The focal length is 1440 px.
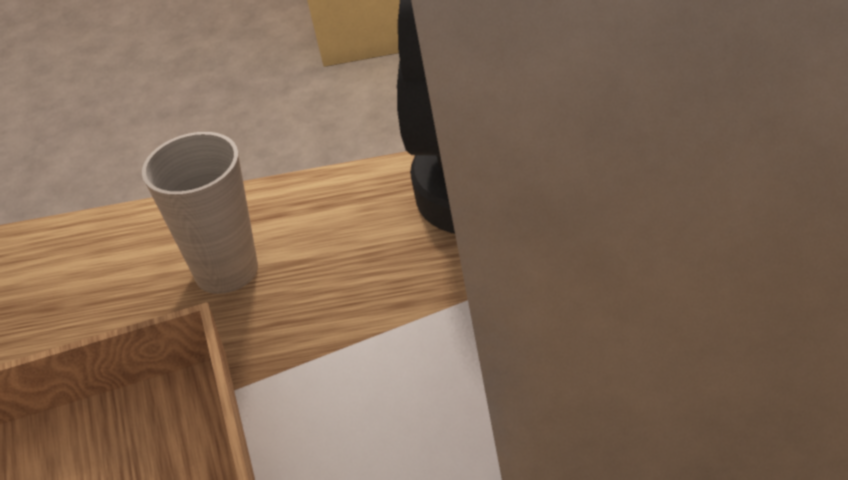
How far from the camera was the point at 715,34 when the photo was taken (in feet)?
2.08

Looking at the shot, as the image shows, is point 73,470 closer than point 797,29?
No

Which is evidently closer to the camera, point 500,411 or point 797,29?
point 797,29

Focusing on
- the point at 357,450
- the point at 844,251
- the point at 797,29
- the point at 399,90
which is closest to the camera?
the point at 797,29

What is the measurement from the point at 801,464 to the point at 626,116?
0.916 ft

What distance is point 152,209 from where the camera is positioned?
4.065ft

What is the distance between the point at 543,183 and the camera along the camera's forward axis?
69.3cm

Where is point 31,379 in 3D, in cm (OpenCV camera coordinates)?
(-28.7, 10.2, 105.1)

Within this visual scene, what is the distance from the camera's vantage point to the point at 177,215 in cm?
108.1

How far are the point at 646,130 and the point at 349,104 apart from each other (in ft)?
7.44

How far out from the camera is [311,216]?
3.932 ft

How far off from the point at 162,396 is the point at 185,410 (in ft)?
0.08

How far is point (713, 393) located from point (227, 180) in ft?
1.43

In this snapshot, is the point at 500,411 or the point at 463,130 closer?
the point at 463,130

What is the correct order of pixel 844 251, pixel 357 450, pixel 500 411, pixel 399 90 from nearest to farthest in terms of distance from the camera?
pixel 844 251 → pixel 500 411 → pixel 357 450 → pixel 399 90

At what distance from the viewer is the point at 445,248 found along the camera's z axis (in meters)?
1.14

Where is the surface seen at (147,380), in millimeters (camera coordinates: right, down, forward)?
(-208, 106, 1080)

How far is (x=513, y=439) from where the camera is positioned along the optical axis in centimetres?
81.9

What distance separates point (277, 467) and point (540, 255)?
351 millimetres

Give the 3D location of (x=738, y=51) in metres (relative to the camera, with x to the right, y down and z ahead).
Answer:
(0.140, -0.084, 0.642)

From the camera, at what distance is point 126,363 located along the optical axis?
3.495 feet

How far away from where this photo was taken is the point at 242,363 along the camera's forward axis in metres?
1.08

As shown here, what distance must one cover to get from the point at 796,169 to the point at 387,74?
7.615 feet
